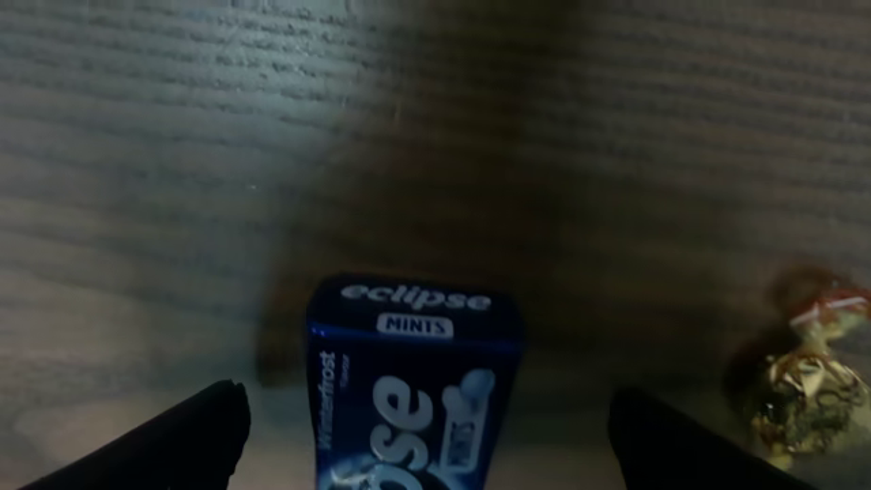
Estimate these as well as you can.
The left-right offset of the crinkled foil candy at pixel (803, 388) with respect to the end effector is 7.6 cm to the right.
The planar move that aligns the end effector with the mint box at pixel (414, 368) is 0.3 cm to the left and 2.2 cm up.
